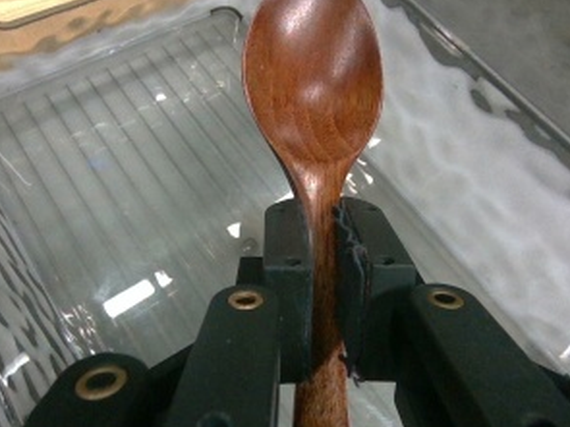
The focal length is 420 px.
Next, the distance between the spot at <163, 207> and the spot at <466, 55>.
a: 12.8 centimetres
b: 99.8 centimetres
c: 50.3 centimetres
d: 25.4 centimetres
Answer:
a
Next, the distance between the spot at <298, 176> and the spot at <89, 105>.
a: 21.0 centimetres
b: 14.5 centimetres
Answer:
b
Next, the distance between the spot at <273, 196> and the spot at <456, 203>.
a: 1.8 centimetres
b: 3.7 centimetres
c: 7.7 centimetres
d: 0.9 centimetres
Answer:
c
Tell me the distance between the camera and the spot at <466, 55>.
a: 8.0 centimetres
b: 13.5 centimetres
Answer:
b
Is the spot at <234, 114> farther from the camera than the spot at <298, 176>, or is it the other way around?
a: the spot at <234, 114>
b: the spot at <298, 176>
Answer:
a
